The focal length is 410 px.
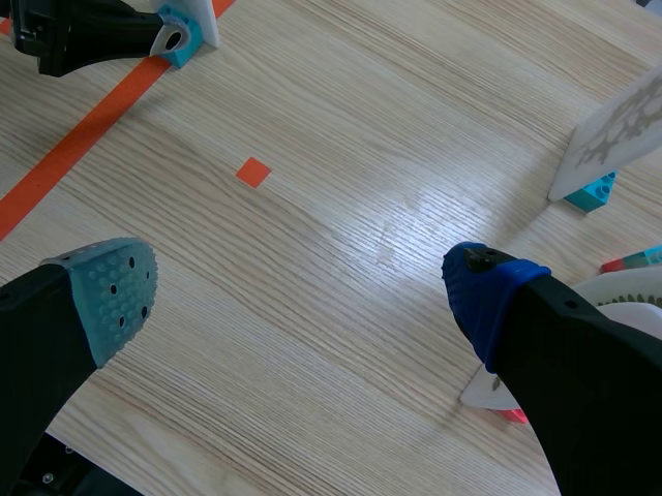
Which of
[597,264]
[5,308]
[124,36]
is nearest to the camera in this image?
[5,308]

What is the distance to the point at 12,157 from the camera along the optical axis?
0.277 metres

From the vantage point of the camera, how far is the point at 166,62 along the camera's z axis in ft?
1.045

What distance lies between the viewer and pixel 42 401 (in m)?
0.080

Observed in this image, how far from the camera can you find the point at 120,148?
0.292m

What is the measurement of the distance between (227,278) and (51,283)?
19.7 centimetres

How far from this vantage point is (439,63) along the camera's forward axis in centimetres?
36.3

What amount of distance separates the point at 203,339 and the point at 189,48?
0.736 ft

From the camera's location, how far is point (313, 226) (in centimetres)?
29.8

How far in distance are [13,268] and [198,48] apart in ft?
0.692

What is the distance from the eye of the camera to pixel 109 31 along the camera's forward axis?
0.795ft

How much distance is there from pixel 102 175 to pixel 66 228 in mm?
44

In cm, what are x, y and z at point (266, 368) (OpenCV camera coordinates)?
(-4.6, 8.0, 26.4)

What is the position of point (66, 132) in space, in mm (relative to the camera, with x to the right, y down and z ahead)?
(-195, -82, 289)

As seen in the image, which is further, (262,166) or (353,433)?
(262,166)

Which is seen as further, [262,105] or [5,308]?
[262,105]

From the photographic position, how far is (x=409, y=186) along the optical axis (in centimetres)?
32.1

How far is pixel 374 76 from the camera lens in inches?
13.67

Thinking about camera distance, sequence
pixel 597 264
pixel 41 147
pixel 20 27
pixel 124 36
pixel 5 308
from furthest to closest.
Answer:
1. pixel 597 264
2. pixel 41 147
3. pixel 124 36
4. pixel 20 27
5. pixel 5 308

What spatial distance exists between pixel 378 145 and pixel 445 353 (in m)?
0.169

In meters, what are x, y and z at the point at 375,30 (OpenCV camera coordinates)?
(0.035, -0.195, 0.362)

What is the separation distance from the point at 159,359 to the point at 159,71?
219 millimetres

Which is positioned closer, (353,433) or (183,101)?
(353,433)
